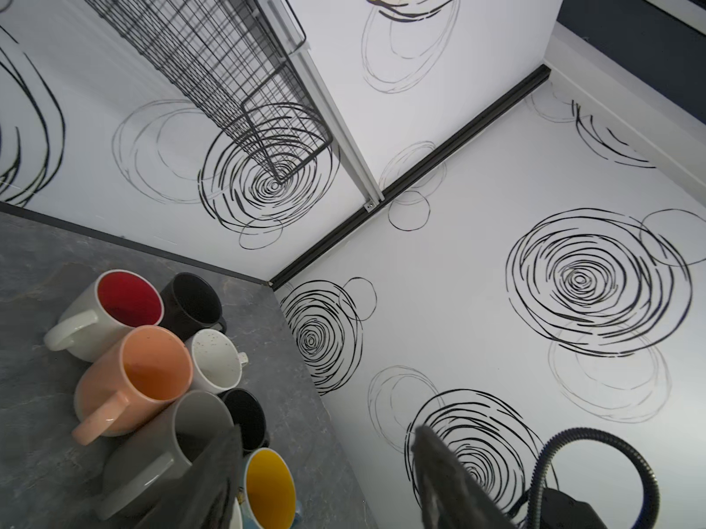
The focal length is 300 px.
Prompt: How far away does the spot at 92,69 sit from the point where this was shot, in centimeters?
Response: Maybe 33.5 centimeters.

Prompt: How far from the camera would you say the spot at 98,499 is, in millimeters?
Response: 273 millimeters or so.

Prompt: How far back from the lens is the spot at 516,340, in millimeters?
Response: Maybe 726 millimeters.

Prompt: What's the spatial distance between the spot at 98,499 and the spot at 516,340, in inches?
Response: Best guess: 30.8 inches.

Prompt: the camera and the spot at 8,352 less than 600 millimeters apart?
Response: yes

